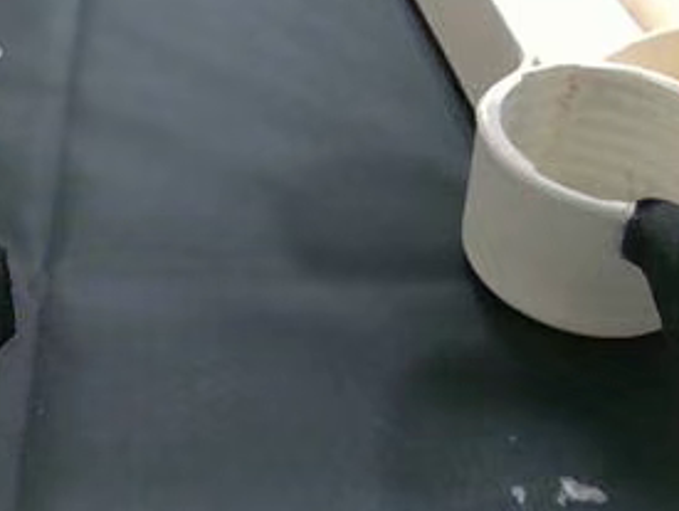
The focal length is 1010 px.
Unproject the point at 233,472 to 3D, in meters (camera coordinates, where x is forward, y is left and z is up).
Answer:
(0.196, 0.021, -0.042)

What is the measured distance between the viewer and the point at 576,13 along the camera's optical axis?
0.27 m

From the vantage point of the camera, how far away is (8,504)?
18.6cm

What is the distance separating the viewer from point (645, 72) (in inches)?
9.35

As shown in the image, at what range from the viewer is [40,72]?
0.30 m

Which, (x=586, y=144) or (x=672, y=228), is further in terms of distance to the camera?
(x=586, y=144)

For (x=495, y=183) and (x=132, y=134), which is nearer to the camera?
(x=495, y=183)

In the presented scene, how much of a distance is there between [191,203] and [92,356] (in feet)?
0.18

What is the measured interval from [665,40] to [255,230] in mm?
113

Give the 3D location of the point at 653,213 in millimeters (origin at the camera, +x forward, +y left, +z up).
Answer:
(106, -32, 5)

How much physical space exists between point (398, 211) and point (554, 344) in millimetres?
54

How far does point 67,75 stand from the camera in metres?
0.30

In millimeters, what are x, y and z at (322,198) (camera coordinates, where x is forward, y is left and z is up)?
(260, 5, 15)

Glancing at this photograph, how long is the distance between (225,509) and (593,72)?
13.1 centimetres

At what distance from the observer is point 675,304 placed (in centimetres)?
9.8

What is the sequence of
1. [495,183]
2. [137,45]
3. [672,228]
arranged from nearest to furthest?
1. [672,228]
2. [495,183]
3. [137,45]

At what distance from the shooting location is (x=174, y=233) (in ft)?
0.81

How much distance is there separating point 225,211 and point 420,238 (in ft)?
0.16

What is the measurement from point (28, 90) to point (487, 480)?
177mm

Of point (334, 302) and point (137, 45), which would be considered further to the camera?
point (137, 45)

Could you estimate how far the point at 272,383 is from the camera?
0.698ft

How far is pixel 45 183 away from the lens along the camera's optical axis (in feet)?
0.84

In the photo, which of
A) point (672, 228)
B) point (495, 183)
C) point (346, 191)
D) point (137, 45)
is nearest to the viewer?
point (672, 228)
